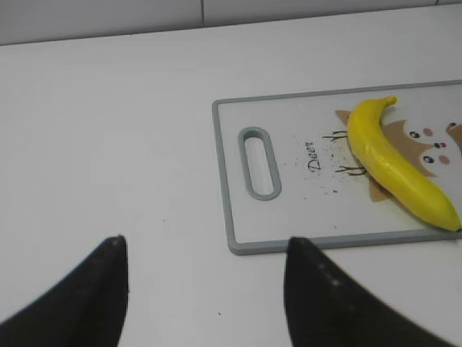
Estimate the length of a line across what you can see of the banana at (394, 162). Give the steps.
Real size ≈ 15.8 cm
Edges: (362, 102), (425, 221)
Size in the image = √((425 − 362)² + (221 − 102)²) = 135 px
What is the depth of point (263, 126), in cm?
52.6
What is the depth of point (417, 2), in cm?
69.8
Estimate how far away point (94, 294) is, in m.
0.088
